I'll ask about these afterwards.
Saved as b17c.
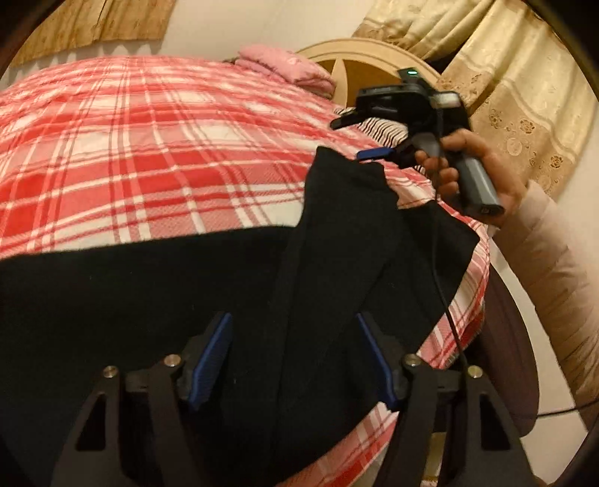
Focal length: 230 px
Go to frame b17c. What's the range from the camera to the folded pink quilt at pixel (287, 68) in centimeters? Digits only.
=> 88.3
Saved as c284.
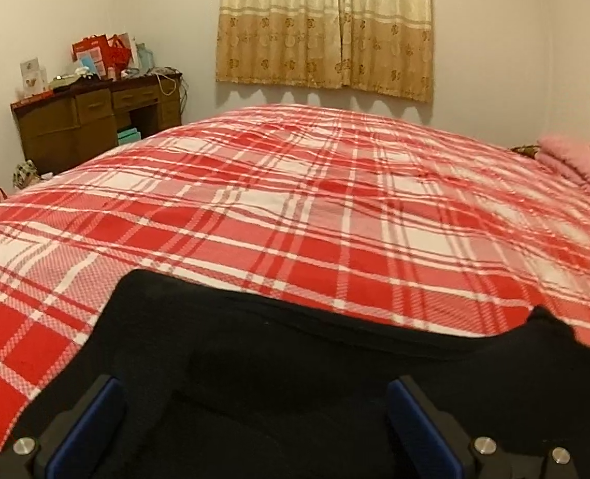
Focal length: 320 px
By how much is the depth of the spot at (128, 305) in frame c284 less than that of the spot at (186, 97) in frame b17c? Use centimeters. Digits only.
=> 19.3
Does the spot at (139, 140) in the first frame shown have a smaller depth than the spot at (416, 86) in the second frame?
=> yes
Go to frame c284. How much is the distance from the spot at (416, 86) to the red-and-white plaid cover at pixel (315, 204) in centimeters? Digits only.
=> 204.0
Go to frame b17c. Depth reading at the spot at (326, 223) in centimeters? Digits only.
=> 21.2
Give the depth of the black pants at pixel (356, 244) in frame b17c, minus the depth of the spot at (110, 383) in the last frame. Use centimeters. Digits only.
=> 12.5
